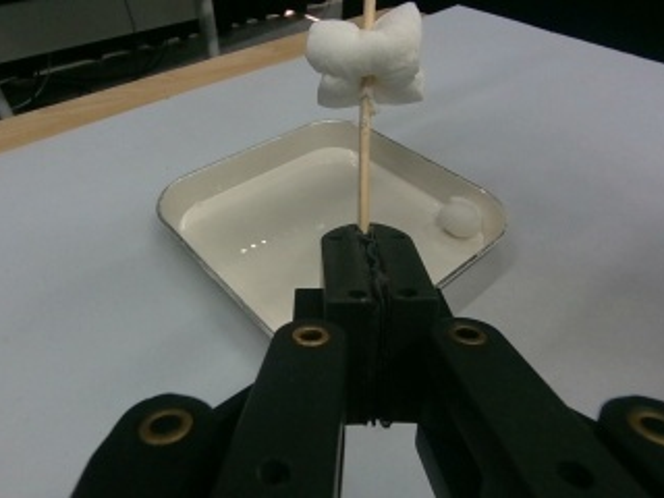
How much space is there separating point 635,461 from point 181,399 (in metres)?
0.056

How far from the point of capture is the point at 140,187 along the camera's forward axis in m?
0.284

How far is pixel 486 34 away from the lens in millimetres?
496

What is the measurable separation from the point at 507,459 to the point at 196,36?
7.603 ft

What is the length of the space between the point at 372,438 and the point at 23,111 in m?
1.854

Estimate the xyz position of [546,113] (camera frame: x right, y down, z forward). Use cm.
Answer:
(17.4, -11.0, 36.8)

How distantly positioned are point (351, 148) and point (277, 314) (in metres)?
0.149

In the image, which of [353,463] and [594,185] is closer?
[353,463]

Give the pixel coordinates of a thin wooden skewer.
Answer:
(362, 156)

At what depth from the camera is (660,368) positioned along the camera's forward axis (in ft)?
0.655

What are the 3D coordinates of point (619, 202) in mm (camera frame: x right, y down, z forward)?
(180, -29, 285)

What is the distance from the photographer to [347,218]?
264mm

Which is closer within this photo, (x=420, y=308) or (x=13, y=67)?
(x=420, y=308)

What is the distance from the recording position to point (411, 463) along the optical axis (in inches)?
6.55

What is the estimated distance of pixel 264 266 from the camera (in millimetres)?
235

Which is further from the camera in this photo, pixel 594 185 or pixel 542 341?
pixel 594 185

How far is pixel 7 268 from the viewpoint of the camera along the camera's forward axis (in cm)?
23.1

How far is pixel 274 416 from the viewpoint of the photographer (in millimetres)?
56
